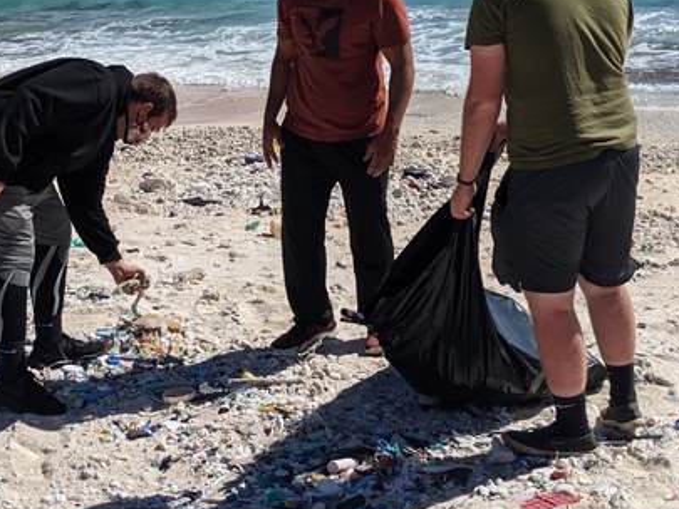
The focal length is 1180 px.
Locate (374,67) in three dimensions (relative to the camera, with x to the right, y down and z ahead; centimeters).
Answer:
(12, -67, 429)

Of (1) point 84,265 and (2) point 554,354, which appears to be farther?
(1) point 84,265

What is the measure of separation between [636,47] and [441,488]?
9.02 m

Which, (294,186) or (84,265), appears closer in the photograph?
(294,186)

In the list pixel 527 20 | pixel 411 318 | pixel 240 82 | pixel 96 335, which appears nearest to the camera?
pixel 527 20

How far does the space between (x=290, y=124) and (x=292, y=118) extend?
1.1 inches

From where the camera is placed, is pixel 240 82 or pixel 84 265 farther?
pixel 240 82

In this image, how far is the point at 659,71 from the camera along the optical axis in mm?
10788

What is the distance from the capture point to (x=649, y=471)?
364cm

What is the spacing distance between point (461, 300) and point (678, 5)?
10831 mm

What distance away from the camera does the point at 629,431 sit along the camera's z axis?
380cm

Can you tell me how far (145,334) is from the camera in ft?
15.7

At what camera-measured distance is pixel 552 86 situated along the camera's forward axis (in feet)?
10.8

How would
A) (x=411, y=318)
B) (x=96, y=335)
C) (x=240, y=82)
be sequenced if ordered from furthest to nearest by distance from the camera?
(x=240, y=82) → (x=96, y=335) → (x=411, y=318)

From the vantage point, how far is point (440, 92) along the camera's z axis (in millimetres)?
10338

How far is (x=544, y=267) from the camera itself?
3.45 metres

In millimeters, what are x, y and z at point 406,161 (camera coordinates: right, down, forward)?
(428, -608, 7848)

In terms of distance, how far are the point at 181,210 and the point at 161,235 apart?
64 centimetres

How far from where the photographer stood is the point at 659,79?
34.4 ft

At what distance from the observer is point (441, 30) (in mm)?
13345

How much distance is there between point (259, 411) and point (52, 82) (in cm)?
133

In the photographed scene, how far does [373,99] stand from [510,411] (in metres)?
1.20

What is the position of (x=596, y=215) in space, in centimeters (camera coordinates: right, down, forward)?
(72, -11, 346)
